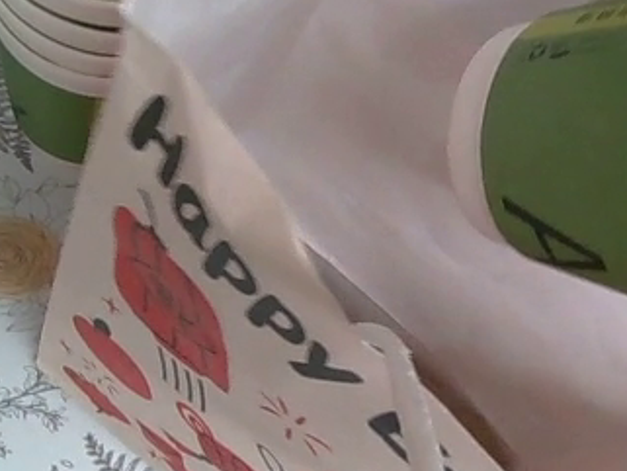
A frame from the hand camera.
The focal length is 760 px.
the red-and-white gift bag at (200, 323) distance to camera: 18.6cm
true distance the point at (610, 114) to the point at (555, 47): 2.8cm
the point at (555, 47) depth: 16.6cm
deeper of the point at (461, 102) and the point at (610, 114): the point at (461, 102)
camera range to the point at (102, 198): 18.0cm
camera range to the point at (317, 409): 17.3cm
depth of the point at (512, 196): 17.3cm
